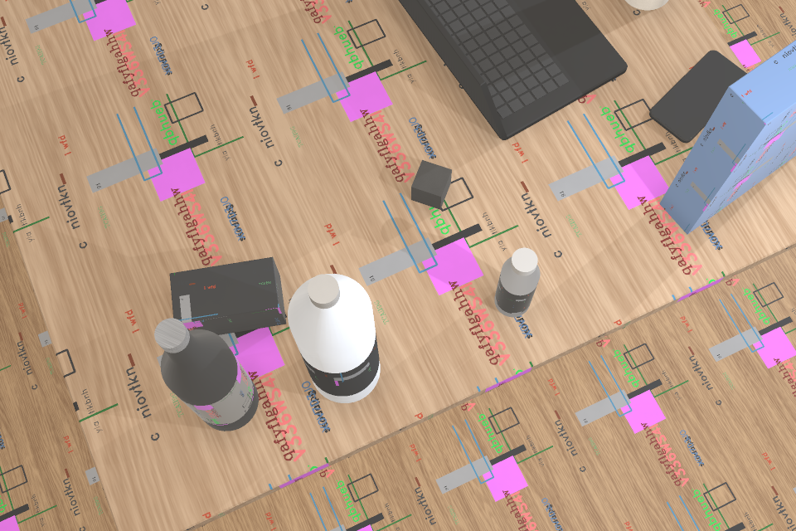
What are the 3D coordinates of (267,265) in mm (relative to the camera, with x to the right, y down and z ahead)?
(-162, -1, 1170)

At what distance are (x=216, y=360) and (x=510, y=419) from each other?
0.963 metres

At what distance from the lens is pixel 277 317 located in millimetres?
1185

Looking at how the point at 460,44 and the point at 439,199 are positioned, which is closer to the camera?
the point at 439,199

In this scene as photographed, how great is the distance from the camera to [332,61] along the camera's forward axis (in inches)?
53.24

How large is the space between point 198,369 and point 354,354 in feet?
0.526

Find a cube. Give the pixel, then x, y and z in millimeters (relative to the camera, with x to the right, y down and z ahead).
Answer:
(431,184), at (44, -106, 1236)

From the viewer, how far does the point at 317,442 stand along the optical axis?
1.163 meters

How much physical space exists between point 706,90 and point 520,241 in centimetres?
34.7

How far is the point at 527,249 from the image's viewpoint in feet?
3.577

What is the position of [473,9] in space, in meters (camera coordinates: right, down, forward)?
(0.109, -0.369, 1.365)

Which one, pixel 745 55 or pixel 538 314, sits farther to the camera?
pixel 745 55

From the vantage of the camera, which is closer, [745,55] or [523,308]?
[523,308]

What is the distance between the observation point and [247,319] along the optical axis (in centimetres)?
117.2

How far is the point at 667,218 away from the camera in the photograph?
1.259m

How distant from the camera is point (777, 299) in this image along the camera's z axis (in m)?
1.910

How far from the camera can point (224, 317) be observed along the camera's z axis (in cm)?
115.2

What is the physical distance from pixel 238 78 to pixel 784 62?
2.382ft
